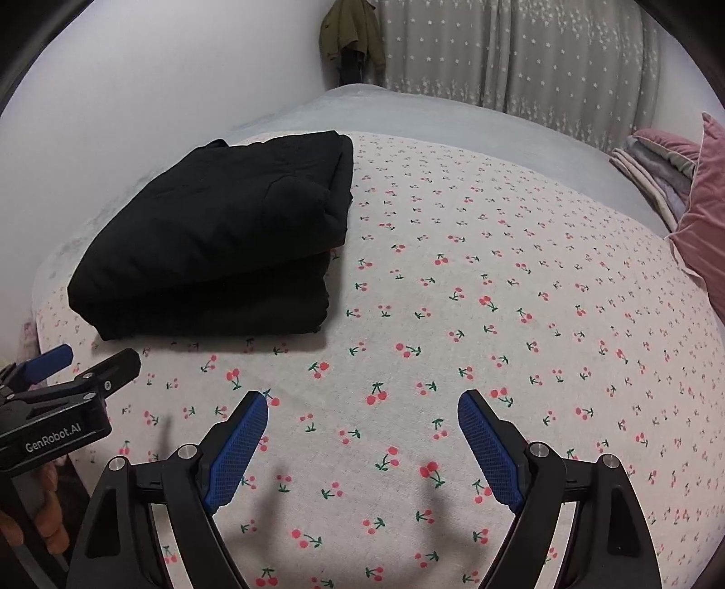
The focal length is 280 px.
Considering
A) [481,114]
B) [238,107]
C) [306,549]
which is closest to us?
[306,549]

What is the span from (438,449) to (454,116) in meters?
0.942

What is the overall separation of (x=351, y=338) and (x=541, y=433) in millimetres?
167

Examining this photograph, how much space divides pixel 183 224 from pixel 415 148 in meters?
0.477

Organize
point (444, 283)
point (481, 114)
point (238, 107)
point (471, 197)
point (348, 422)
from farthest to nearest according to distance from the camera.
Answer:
point (238, 107) → point (481, 114) → point (471, 197) → point (444, 283) → point (348, 422)

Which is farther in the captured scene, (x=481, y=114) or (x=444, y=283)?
(x=481, y=114)

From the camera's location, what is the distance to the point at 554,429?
0.529 feet

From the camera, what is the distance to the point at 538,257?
0.275 m

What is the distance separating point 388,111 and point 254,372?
90.3cm

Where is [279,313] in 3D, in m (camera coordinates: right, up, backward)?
(-0.062, 0.000, -0.196)

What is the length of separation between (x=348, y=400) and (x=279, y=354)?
0.066m

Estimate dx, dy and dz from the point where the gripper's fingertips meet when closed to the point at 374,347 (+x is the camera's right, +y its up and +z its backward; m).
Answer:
(0.007, 0.011, -0.084)

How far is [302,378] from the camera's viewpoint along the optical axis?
199 mm

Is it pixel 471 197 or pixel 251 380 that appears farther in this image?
pixel 471 197

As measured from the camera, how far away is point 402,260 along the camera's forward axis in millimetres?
274

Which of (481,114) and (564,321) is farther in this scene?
(481,114)

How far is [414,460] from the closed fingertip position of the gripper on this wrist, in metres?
0.072

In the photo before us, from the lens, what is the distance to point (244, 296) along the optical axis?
0.205m

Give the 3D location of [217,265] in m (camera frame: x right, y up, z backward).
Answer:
(-0.105, 0.035, -0.178)

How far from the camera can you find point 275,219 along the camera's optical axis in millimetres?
165

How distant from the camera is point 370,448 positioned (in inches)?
6.55

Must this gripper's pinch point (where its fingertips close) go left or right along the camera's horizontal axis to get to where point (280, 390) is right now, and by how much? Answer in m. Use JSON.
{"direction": "left", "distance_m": 0.062}

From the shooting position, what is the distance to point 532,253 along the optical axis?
0.277 m

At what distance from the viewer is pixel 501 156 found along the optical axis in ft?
1.573

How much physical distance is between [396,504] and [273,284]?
0.585 ft

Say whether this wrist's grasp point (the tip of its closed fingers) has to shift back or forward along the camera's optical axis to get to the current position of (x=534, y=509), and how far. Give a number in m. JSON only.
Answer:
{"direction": "back", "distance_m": 0.082}

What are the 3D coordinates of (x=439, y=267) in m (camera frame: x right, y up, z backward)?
(0.075, 0.046, -0.266)
